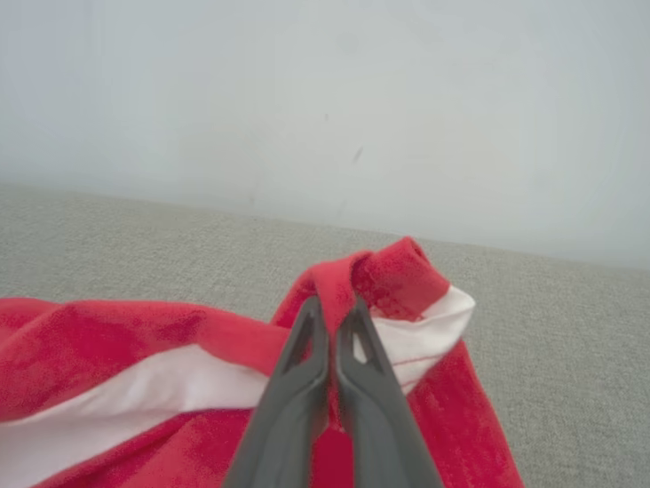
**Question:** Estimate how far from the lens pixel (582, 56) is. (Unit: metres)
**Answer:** around 0.342m

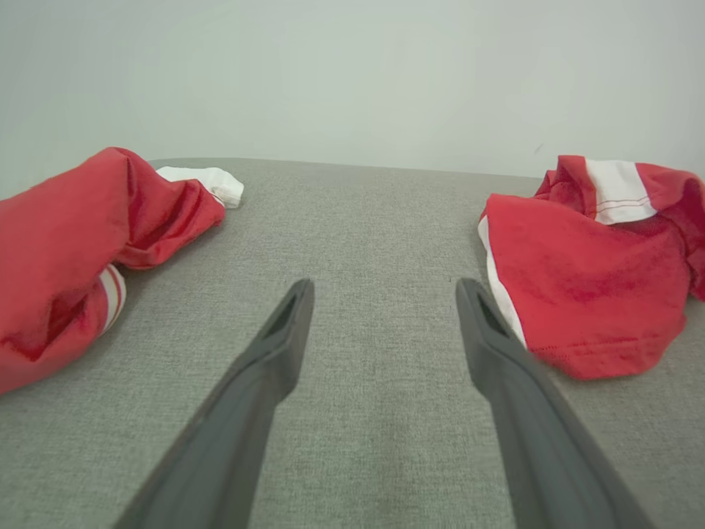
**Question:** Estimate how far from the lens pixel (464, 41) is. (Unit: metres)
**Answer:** around 0.514m

